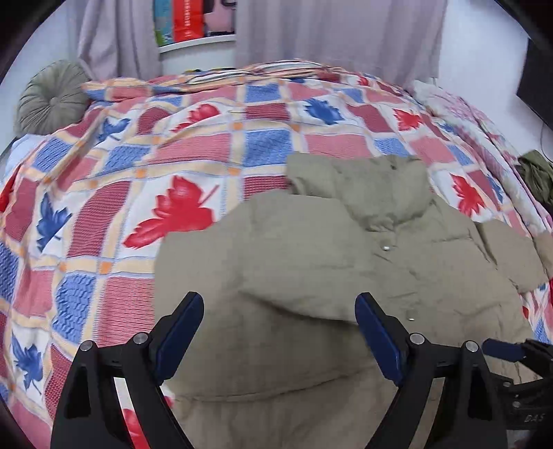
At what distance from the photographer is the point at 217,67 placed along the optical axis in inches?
28.47

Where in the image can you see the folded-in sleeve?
(294, 276)

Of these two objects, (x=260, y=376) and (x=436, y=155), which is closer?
(x=260, y=376)

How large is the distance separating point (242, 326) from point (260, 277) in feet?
0.165

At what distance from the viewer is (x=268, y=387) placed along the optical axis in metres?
0.149

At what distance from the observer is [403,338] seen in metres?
0.068

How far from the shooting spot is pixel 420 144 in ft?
1.414

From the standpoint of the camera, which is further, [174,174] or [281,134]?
[281,134]

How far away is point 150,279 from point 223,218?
0.395ft

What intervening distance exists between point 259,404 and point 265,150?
385 mm

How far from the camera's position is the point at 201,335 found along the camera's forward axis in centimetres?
16.8

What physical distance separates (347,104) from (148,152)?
524 mm

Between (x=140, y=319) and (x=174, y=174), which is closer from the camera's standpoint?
(x=140, y=319)

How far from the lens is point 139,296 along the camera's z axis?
204 millimetres

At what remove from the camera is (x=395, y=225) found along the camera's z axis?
0.272m

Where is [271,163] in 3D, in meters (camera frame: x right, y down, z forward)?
(-0.013, -0.130, 0.367)

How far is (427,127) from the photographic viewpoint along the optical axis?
479mm

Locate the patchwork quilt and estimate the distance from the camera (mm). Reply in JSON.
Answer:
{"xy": [104, 173], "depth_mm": 297}

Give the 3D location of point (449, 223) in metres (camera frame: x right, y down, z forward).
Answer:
(0.278, -0.021, 0.265)
